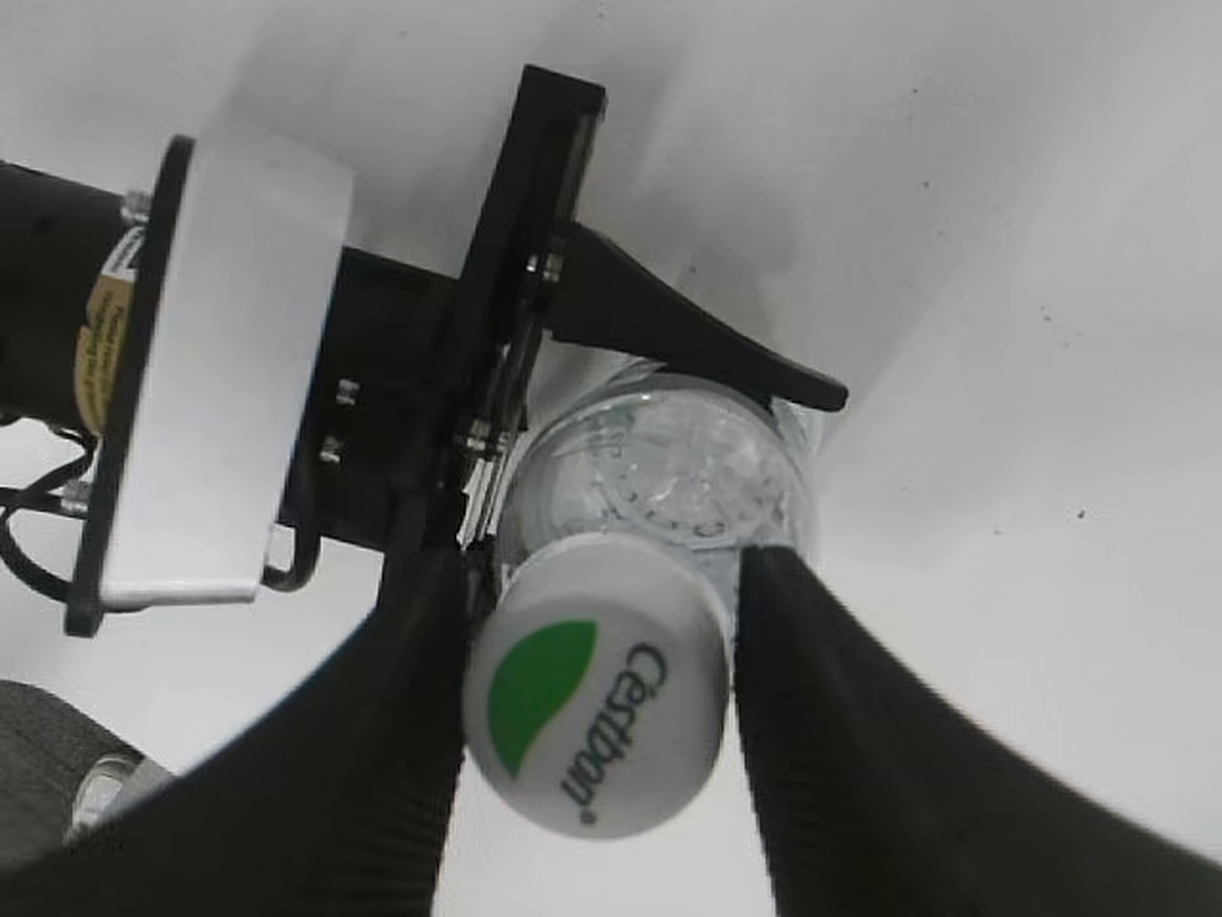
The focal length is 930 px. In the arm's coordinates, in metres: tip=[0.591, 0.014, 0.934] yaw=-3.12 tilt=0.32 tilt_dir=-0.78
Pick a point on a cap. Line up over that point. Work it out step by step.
Cap: at (596, 707)
Where the gripper would land: (606, 619)
Gap right in the image: about 0.001 m
Gap up in the image: about -0.007 m
Image right, in the arm's axes = (cos(yaw), sin(yaw)) = (cos(-3.12), sin(-3.12)) = (-1.000, -0.022)
Image up, in the arm's axes = (-sin(yaw), cos(yaw)) = (0.022, -1.000)
Move = gap right * image right + gap up * image up = 0.001 * (-1.000, -0.022) + (-0.007) * (0.022, -1.000) = (-0.001, 0.007) m
Target = tip + move = (0.591, 0.014) + (-0.001, 0.007) = (0.590, 0.021) m
Distance to move = sqrt((-0.001)^2 + 0.007^2) = 0.007 m
Already lined up (within 0.02 m)? 0.007 < 0.02, so yes
